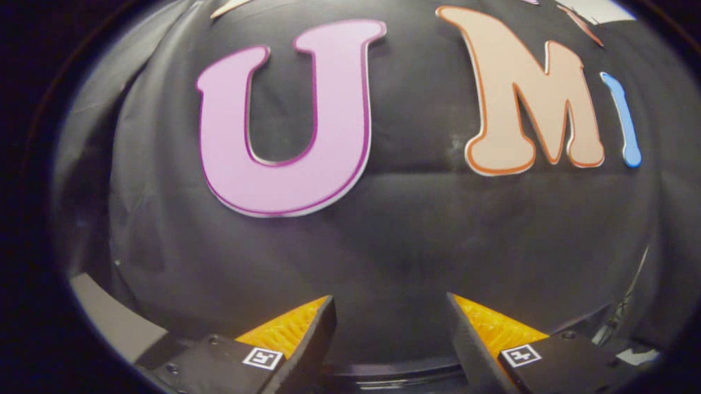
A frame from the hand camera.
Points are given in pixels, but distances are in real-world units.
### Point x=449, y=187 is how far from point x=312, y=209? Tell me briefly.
Straight line: 15.3 centimeters.

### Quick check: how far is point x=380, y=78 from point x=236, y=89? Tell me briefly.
approx 19.5 centimeters

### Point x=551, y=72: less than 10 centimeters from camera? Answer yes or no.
no

